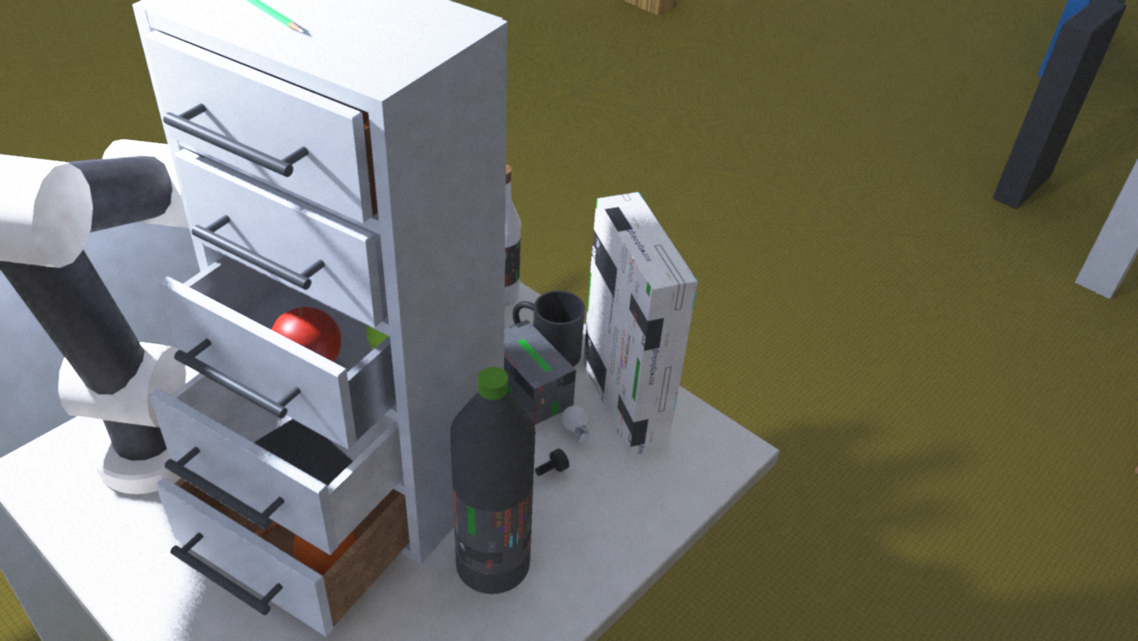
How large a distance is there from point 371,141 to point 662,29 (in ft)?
10.948

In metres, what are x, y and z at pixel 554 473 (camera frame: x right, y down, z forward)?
(-0.018, 0.197, 1.288)

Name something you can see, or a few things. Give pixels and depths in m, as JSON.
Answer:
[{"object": "mug", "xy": [558, 312], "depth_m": 1.444}, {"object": "bulb", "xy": [576, 422], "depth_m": 1.319}]

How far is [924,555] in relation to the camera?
2.136 meters

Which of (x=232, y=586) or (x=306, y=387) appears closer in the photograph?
(x=306, y=387)

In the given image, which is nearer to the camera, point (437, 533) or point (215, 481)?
point (215, 481)

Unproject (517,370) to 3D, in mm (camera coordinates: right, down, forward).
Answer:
(-68, 66, 1322)

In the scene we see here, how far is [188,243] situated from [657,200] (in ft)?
5.712

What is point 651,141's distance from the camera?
10.886 feet

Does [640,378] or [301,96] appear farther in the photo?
[640,378]

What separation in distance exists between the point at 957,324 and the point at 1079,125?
1.327 metres

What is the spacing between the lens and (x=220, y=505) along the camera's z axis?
47.31 inches

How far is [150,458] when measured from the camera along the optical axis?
4.031 feet

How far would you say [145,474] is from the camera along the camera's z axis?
1211mm

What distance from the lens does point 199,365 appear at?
966 mm

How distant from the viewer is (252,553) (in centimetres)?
106.0

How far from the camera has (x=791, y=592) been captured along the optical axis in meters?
2.051

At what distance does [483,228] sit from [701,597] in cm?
128.5
